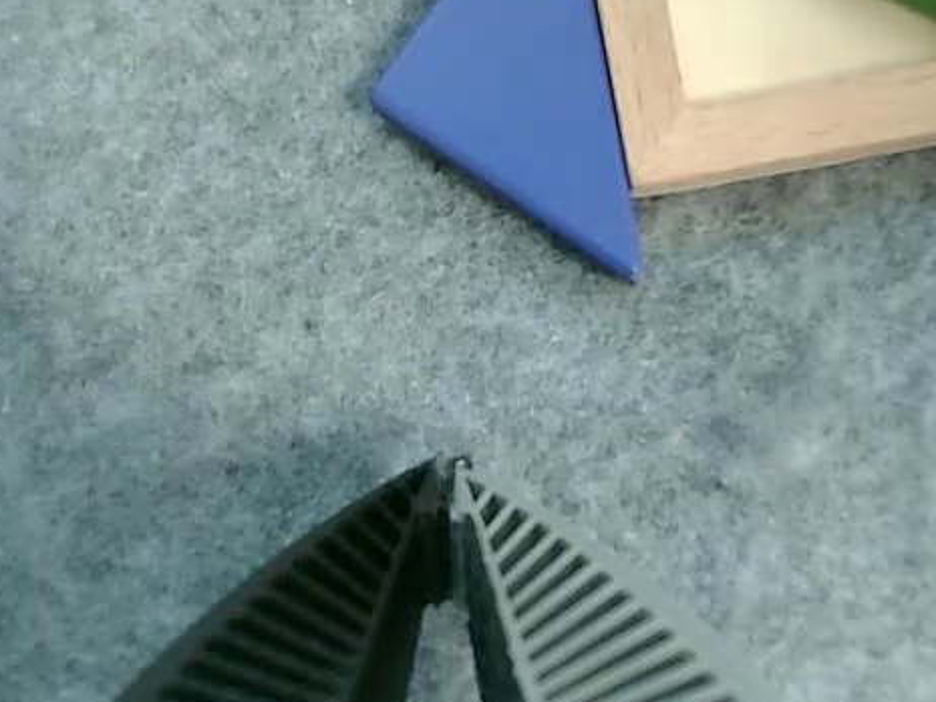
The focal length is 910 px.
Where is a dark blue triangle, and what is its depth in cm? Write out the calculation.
Location: (522, 75)
Endpoints: (377, 110), (607, 68)
Size in the image = √((607 − 377)² + (110 − 68)²) = 234 px
Real size ≈ 3.3 cm
Depth = focal length × real size / size in the image = 910 × 3.3 / 234 = 12.8 cm
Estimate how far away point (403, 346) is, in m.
0.135
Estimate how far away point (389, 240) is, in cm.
13.7
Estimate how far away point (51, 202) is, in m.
0.142
